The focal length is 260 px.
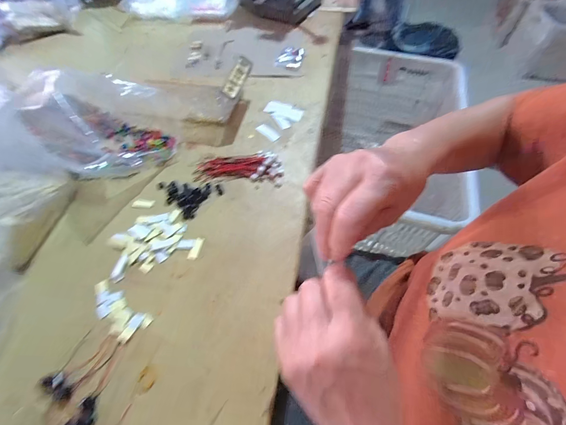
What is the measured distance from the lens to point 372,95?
2.996 feet

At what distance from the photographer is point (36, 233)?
32.5 cm

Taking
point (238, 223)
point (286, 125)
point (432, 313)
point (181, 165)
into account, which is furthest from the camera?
point (286, 125)

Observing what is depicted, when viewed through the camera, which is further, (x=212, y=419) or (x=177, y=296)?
(x=177, y=296)

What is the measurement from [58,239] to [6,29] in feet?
2.178

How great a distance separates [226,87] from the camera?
0.428 m

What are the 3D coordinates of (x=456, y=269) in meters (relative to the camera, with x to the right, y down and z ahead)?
(0.178, 0.059, 0.265)

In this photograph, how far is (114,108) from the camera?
450 mm

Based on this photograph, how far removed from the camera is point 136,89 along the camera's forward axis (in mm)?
397

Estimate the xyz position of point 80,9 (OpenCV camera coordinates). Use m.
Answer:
(-0.509, -0.510, 0.648)

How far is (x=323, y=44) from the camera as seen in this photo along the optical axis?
2.080 feet

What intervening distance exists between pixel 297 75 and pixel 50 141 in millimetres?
454

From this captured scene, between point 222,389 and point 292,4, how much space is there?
89.0 centimetres

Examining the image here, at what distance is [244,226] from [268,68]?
0.394m

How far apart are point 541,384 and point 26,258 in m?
0.501

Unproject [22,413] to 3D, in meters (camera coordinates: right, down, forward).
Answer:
(-0.245, 0.189, 0.242)

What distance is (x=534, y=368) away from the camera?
0.172m

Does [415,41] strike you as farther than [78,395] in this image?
Yes

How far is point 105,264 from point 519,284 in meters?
0.430

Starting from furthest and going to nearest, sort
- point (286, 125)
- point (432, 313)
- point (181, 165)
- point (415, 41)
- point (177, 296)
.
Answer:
1. point (415, 41)
2. point (286, 125)
3. point (181, 165)
4. point (177, 296)
5. point (432, 313)

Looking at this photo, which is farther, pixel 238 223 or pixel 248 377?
pixel 238 223

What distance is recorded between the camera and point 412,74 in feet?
2.724

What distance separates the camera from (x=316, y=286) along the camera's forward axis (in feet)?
0.647
